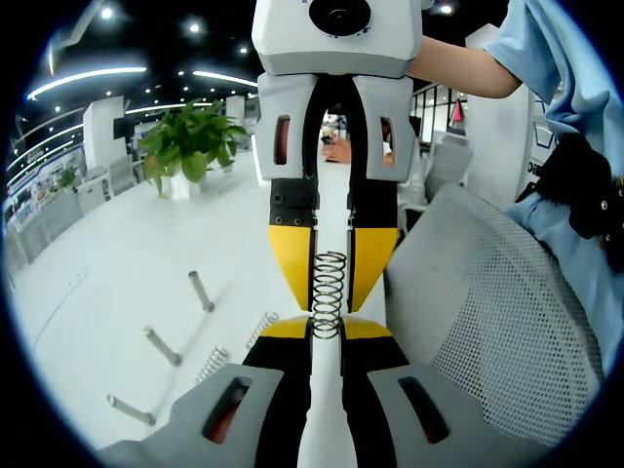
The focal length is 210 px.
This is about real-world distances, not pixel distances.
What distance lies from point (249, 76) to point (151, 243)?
5.547 metres

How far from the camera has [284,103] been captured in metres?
0.085

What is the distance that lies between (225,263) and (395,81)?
1.029ft

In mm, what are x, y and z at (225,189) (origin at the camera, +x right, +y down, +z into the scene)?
(-305, -122, 610)

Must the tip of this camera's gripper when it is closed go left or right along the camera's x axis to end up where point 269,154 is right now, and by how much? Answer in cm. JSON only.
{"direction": "left", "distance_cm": 2.7}

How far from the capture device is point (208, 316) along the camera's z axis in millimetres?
207

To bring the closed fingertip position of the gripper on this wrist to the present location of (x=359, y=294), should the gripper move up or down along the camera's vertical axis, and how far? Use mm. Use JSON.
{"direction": "up", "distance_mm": 25}

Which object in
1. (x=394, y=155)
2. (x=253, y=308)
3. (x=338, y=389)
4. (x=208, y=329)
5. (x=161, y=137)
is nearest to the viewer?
(x=394, y=155)

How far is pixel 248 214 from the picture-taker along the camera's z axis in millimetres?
453

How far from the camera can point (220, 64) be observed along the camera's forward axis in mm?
3185

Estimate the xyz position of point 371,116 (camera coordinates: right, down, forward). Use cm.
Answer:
(2.4, -5.3, 8.6)

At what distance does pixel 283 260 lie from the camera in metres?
0.096

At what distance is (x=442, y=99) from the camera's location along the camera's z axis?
128.43 inches

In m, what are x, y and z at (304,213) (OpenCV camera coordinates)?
(-0.007, -0.007, 0.096)

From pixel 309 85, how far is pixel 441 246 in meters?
0.214

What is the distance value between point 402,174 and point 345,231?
30.5cm

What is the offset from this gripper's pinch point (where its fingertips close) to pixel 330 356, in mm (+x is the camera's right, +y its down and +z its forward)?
(6, 69, 61)

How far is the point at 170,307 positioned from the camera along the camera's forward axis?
0.206 meters

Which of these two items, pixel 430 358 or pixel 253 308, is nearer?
pixel 430 358

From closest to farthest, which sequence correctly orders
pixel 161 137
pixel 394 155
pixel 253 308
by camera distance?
pixel 394 155, pixel 253 308, pixel 161 137

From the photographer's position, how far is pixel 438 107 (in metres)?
3.480

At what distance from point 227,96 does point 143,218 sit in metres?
5.769

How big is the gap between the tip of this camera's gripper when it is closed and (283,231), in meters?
0.064

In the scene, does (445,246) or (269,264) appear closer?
(445,246)

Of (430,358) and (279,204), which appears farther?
(430,358)

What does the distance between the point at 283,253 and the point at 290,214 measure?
0.74 inches

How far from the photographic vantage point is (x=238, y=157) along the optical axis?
1162 mm
